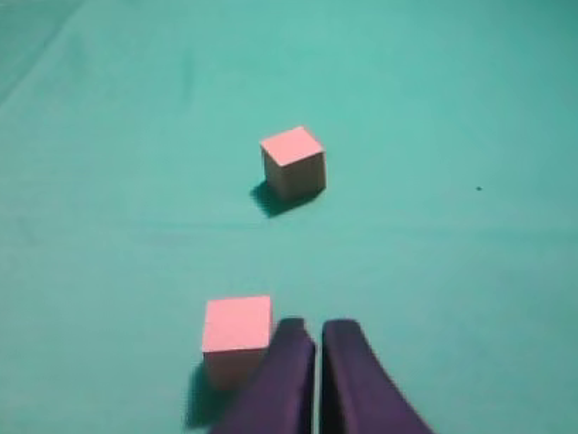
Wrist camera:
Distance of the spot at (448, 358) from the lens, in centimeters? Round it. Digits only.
34
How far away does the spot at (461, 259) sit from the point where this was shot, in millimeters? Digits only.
383
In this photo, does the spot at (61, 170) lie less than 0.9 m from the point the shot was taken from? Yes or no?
yes
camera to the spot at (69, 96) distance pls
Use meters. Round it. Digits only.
0.56
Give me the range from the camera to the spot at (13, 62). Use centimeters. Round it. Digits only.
61
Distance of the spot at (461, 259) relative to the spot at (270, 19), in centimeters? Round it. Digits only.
34
